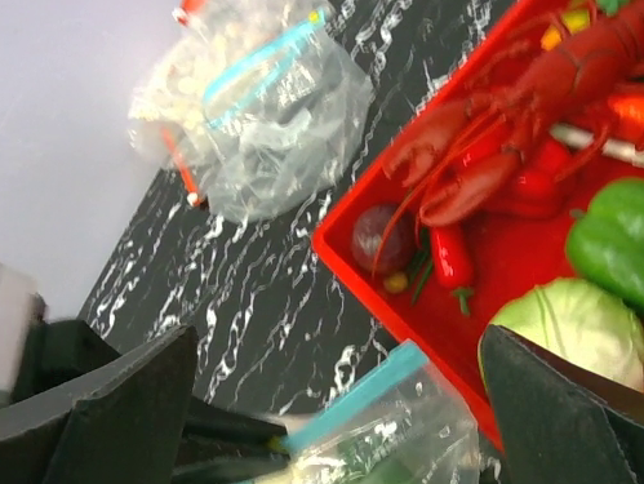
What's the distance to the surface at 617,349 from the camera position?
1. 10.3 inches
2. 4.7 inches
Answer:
1. 10.3 inches
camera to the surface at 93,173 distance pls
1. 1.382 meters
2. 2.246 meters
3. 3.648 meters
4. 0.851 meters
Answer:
4. 0.851 meters
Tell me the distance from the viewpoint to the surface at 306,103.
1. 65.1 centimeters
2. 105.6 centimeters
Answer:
1. 65.1 centimeters
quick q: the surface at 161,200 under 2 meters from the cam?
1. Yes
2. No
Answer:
1. Yes
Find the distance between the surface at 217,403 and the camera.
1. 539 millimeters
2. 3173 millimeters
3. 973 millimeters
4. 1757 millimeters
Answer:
1. 539 millimeters
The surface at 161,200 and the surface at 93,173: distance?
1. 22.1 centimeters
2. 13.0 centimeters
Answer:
2. 13.0 centimeters
